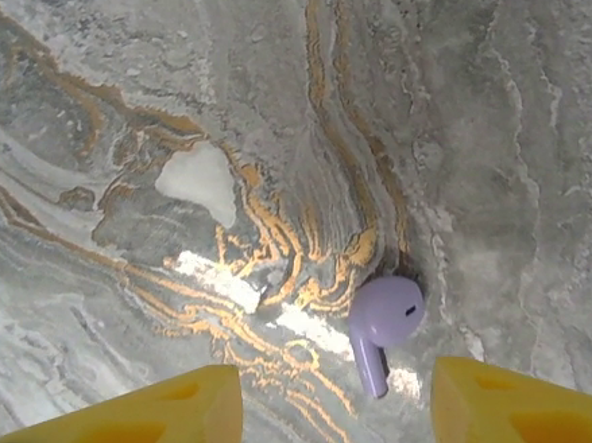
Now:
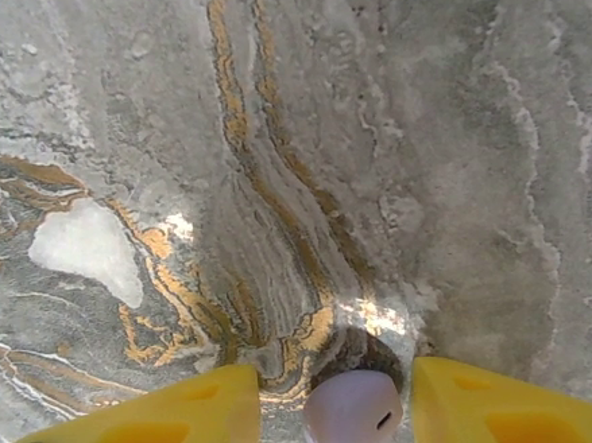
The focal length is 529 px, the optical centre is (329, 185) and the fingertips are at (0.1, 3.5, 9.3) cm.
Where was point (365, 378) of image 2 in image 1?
[397, 283]
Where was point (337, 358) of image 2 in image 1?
[376, 271]
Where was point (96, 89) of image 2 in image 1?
[223, 62]
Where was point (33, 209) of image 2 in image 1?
[164, 149]
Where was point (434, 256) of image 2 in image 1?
[450, 188]
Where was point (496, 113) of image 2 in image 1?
[494, 84]
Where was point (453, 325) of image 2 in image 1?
[463, 243]
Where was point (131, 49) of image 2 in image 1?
[251, 35]
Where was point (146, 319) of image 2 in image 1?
[235, 238]
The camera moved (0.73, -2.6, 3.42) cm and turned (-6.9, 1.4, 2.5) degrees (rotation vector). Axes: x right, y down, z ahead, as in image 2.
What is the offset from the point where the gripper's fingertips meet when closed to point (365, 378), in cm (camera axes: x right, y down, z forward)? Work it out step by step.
In image 1: (397, 283)
Lens distortion: small
Corrected for the turn = (397, 283) rotated by (6.9, -1.4, -2.5) degrees = (386, 215)
Parallax in y = 215 - 378 = -163 px
Pixels from centre = 215 - 185 = 30 px
Depth = (focal length × move down - pixels from centre × move ahead) / parallax = (529 × (-2.6) - 30 × 3.42) / (-163) = (-1375.4 - 102.6) / (-163) = -1478 / (-163) = 9.1 cm
Right of the camera = (x - centre x) × depth / focal length = (365 - 329) × 9.1 / 529 = 0.6 cm
Down from the camera = (y - centre y) × depth / focal length = (378 - 185) × 9.1 / 529 = 3.3 cm
Offset = (right, down, depth) - fingertips = (0.6, 3.3, 9.1) - (0.1, 3.5, 9.3) = (0.5, -0.2, -0.2) cm
Would closing now pinch that exact spot? yes
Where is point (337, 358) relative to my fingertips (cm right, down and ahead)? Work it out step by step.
In image 1: (376, 271)
Lens distortion: small
Corrected for the turn = (376, 271) rotated by (6.9, -1.4, -2.5) degrees = (365, 205)
Parallax in y = 205 - 358 = -153 px
Pixels from centre = 205 - 185 = 20 px
Depth = (focal length × move down - pixels from centre × move ahead) / parallax = (529 × (-2.6) - 20 × 3.42) / (-153) = (-1375.4 - 68.4) / (-153) = -1443.8 / (-153) = 9.4 cm
Right of the camera = (x - centre x) × depth / focal length = (337 - 329) × 9.4 / 529 = 0.1 cm
Down from the camera = (y - centre y) × depth / focal length = (358 - 185) × 9.4 / 529 = 3.1 cm
Offset = (right, down, depth) - fingertips = (0.1, 3.1, 9.4) - (0.1, 3.5, 9.3) = (0.0, -0.4, 0.1) cm
Would closing now pinch that exact spot? yes
